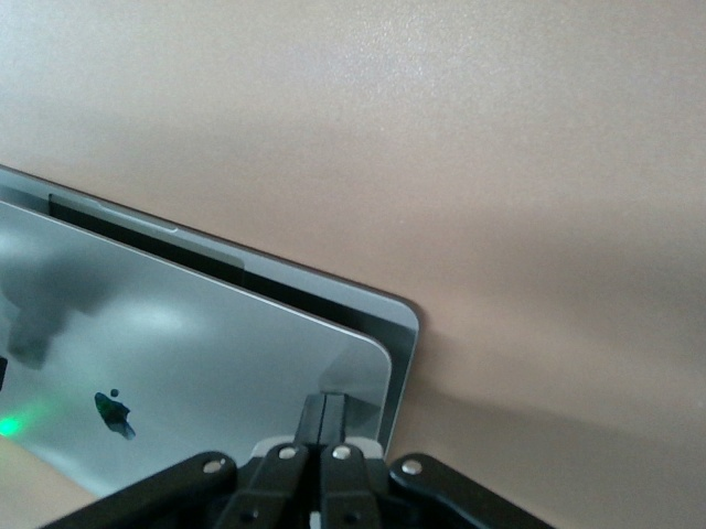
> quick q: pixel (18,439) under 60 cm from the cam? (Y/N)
Y.
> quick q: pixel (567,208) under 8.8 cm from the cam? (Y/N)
N.
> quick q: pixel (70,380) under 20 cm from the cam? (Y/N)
N.
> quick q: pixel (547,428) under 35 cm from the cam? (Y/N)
Y.
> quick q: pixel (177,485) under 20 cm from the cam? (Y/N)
Y.
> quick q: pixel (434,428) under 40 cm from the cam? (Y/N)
Y.
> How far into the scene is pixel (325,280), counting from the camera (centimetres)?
~17.9 cm.
